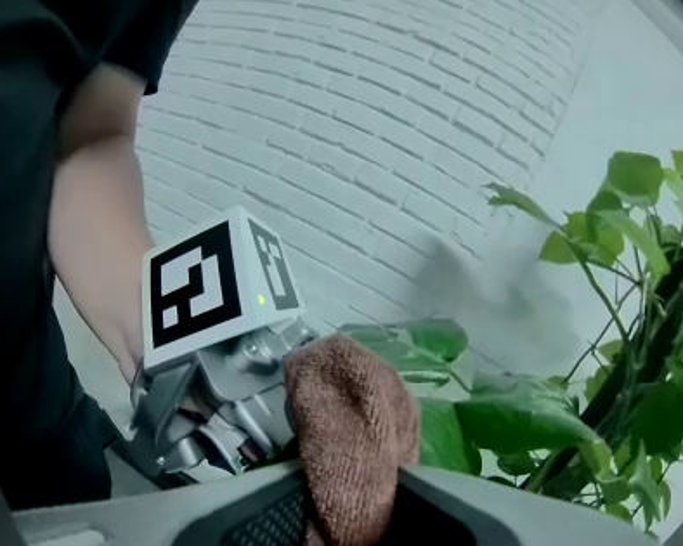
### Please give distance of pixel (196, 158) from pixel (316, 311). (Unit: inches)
about 20.6 in

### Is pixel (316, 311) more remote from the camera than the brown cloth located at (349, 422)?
yes

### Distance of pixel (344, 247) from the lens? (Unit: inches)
about 24.0 in

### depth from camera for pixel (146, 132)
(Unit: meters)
about 0.681 m

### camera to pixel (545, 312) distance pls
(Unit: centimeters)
about 53.4 cm

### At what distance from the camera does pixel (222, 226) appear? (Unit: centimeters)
about 12.4 cm

